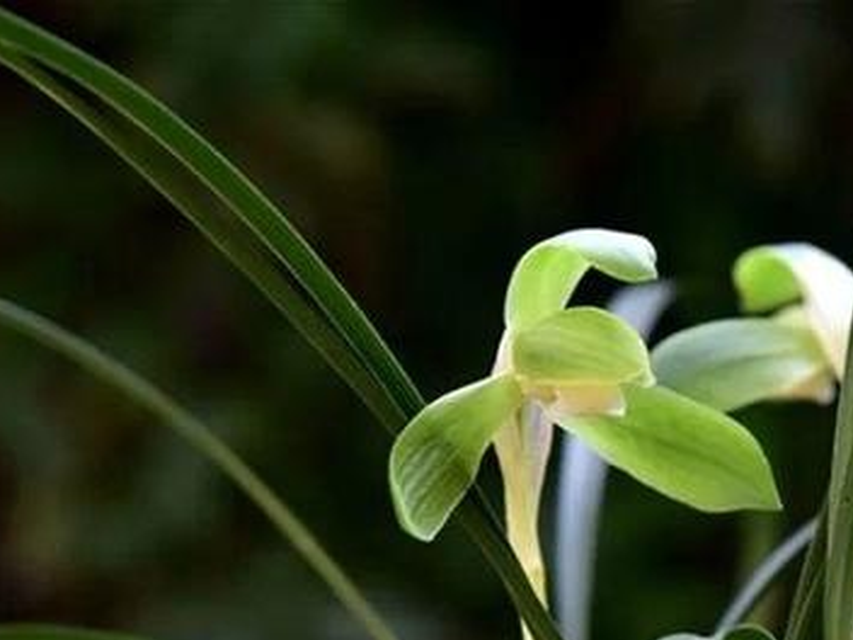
Which one is farther, camera-wise: the point at x=536, y=306 or the point at x=762, y=357? Use a full sentence. As for the point at x=536, y=306 and the point at x=762, y=357, the farther away is the point at x=762, y=357.
Is the point at x=706, y=369 or is the point at x=536, y=364 the farther one from the camera? Use a full sentence. Of the point at x=706, y=369 and the point at x=536, y=364, the more distant from the viewpoint is the point at x=706, y=369.
What's the distance from my viewpoint to the green orchid flower seen at x=575, y=396? Roughly is fine. Use a full sentence. The distance between the lens and the green orchid flower seen at x=575, y=396 is 32 centimeters.
How far off is the point at x=536, y=306 from the green orchid flower seen at x=575, y=396? Roughly is fine. Use a full sentence. A string stretched from the green orchid flower seen at x=575, y=396 to the point at x=536, y=306 would measure 1 centimeter.
So how far is the point at x=536, y=364 from the point at x=706, y=369? Roughly is fine. Use a full sentence. The direct distance between the point at x=536, y=364 and the point at x=706, y=369 works out to 5 centimeters.
